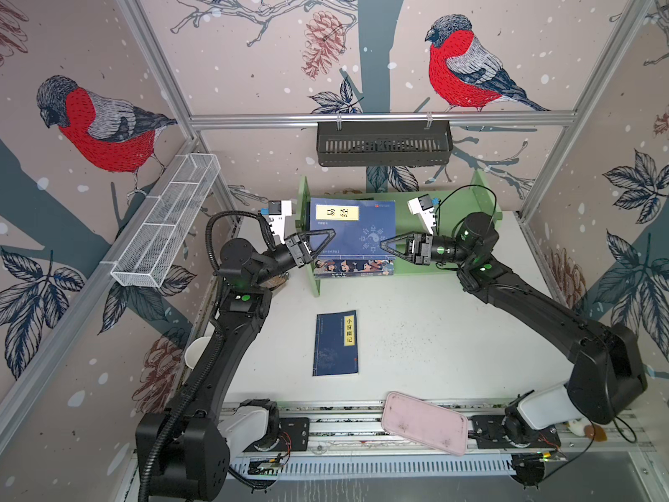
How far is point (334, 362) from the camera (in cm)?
84.7
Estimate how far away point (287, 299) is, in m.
0.993
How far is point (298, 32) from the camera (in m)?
0.797
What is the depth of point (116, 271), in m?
0.641
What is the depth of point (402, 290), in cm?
99.6
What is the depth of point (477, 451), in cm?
72.3
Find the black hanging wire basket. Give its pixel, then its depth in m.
(340, 143), 0.953 m
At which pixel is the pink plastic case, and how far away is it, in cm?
(438, 426), 73.3 cm
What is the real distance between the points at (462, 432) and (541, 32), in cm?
102.6
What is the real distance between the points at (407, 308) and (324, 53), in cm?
78.2
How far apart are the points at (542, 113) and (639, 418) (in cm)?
87.1
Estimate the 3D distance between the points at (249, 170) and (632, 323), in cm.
123.5
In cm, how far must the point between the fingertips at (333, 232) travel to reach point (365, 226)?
7.1
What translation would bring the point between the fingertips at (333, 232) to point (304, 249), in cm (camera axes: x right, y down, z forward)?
-5.5, 3.6, -4.0
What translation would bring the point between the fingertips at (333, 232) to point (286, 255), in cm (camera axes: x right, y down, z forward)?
-8.9, 4.7, -5.0
